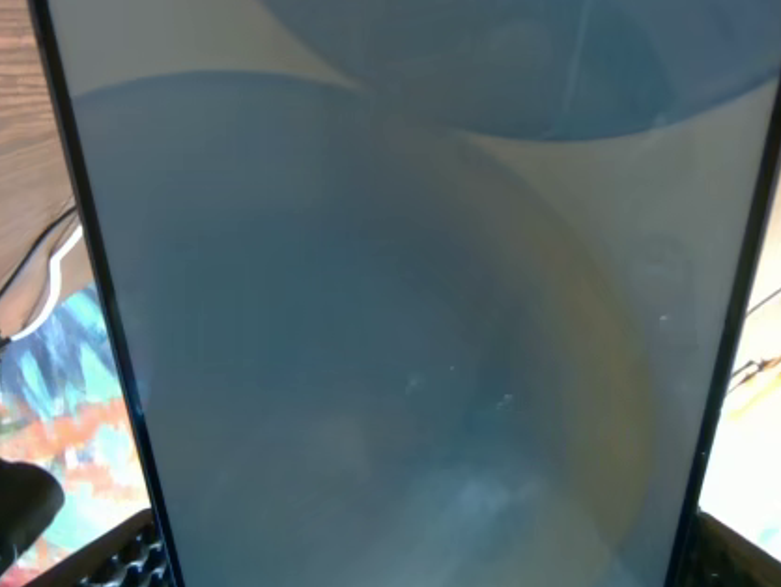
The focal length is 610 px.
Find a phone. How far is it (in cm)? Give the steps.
Position in the image: (425, 186)
Edge pixels: (109, 327), (738, 327)
Size in the image = 738 - 109 = 629 px
Actual size ≈ 7.6 cm
Distance = focal length × actual size / size in the image = 610 × 7.6 / 629 = 7.4 cm
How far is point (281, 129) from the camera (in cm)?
6.5
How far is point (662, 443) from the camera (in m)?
0.079
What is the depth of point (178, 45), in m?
0.062
